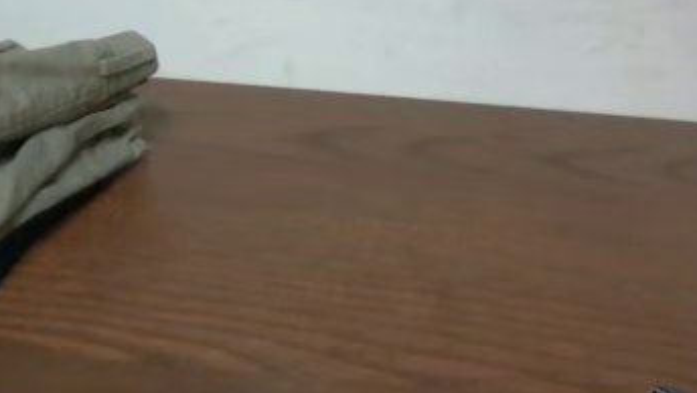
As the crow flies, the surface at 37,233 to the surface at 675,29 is 54 centimetres.
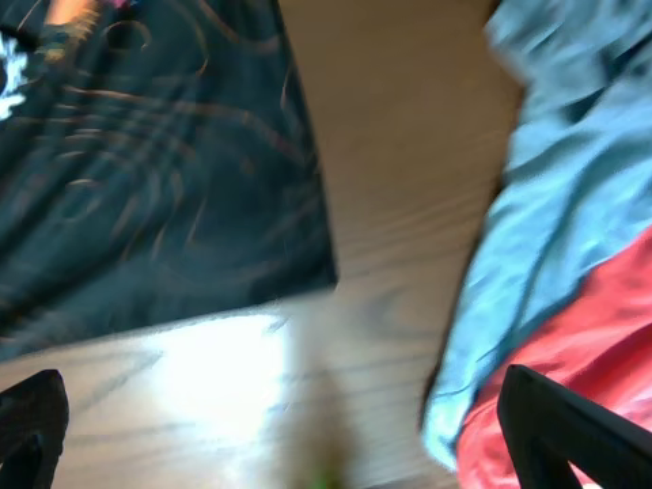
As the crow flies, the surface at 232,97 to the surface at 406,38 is 10 centimetres.
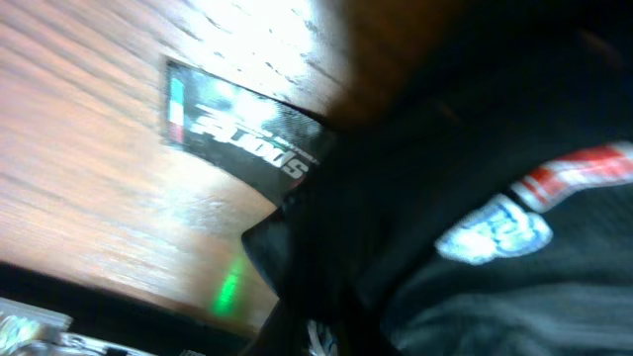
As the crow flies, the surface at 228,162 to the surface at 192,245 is 7 centimetres.
